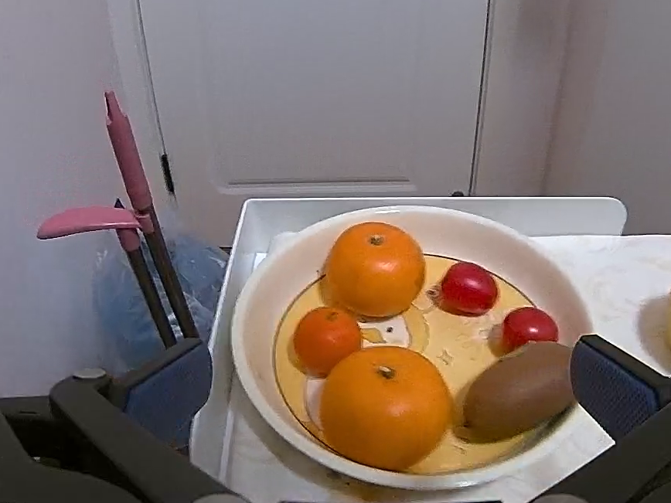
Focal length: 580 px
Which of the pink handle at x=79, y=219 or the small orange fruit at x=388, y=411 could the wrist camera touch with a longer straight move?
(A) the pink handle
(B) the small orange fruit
(A)
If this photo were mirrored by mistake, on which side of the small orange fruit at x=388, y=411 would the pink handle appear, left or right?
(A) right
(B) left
(A)
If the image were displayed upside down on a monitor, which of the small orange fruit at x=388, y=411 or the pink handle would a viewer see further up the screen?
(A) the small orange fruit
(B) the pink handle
(A)
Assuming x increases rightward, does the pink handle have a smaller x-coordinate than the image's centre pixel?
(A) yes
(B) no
(A)
